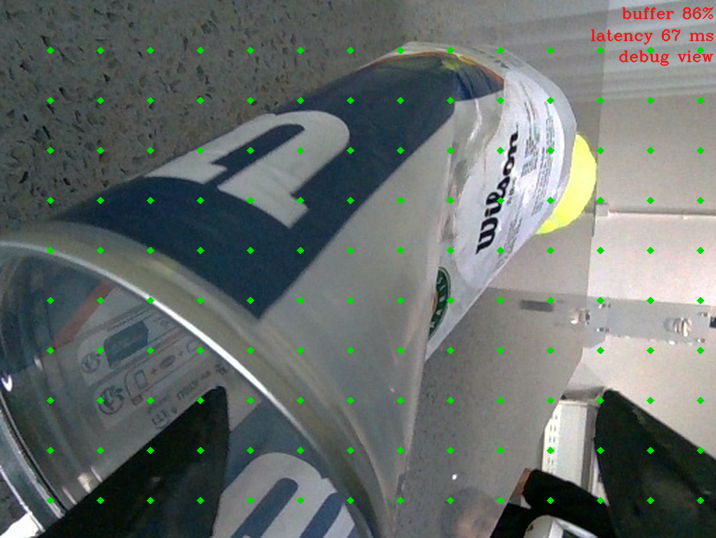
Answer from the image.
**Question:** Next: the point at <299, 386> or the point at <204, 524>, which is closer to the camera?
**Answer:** point at <299, 386>

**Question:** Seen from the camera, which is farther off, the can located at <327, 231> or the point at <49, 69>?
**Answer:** point at <49, 69>

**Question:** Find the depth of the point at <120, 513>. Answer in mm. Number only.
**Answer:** 68

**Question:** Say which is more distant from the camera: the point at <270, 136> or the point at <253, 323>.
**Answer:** point at <270, 136>

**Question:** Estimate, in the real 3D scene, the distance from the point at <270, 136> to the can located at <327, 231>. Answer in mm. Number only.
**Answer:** 21

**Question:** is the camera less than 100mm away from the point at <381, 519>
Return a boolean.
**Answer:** true

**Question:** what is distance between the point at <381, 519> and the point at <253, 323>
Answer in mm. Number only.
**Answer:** 29

